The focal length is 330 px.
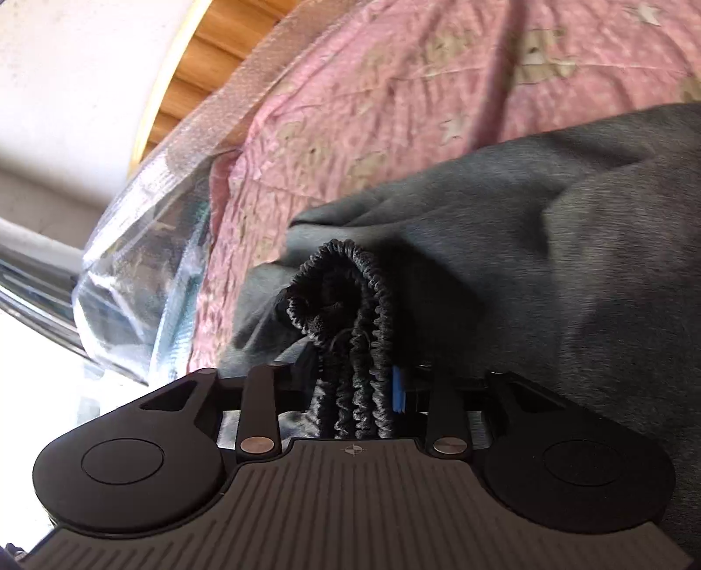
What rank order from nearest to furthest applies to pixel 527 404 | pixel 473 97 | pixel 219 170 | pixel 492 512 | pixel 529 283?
1. pixel 492 512
2. pixel 527 404
3. pixel 529 283
4. pixel 473 97
5. pixel 219 170

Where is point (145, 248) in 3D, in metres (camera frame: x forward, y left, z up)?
(0.630, 0.486, 0.082)

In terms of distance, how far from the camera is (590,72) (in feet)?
0.352

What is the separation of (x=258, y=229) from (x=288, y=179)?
0.073 meters

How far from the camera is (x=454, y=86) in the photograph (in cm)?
18.3

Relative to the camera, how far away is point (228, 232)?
49.5 centimetres

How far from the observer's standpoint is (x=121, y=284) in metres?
0.633

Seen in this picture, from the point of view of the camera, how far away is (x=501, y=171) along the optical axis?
0.416 feet

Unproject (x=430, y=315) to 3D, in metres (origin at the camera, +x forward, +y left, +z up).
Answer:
(0.137, -0.031, -0.013)

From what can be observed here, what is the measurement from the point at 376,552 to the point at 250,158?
0.573 metres

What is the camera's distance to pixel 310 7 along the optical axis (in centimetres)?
29.4

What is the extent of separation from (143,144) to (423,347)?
27.08 inches

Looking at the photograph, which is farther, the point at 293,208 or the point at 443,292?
the point at 293,208

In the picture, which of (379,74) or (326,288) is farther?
(379,74)

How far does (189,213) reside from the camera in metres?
0.611

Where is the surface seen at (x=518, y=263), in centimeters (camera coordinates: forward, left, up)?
(11.1, -6.0, 0.8)

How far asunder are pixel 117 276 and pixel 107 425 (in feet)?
2.518

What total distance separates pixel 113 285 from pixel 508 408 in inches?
33.12

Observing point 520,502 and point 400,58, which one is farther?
point 400,58

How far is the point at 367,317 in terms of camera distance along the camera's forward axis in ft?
0.381

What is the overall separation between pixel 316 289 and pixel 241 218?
372 millimetres

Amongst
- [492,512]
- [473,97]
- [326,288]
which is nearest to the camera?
[492,512]

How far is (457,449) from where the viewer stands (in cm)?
5.8
